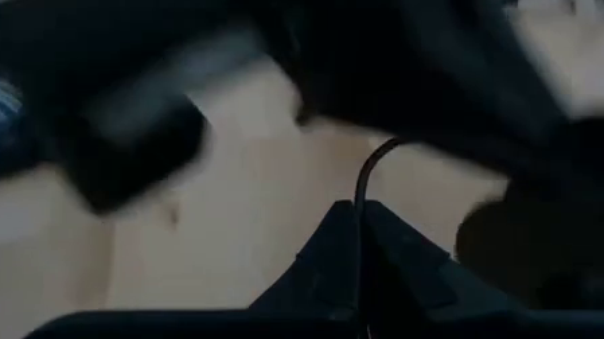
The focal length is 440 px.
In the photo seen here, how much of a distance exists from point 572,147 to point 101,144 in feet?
0.347

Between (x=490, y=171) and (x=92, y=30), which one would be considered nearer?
(x=92, y=30)

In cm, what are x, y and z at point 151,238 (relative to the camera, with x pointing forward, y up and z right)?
(27.3, -4.2, -9.2)

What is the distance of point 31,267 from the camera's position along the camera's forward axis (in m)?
0.271

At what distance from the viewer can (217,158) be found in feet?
1.007

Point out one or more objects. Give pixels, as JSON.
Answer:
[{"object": "wire", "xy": [366, 175]}]

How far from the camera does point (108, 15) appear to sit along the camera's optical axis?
2.84 inches

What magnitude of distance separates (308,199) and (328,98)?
0.530 ft

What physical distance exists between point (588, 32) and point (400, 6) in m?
0.334

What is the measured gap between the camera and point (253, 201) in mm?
281

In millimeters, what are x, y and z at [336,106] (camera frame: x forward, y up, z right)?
(123, 18, 10)

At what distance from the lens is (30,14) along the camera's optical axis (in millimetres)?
67

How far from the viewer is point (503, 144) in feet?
0.352

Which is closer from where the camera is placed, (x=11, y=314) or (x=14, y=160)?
(x=11, y=314)

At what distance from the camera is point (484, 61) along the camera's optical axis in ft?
0.345

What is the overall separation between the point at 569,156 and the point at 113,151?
0.103m

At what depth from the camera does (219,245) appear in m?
0.264
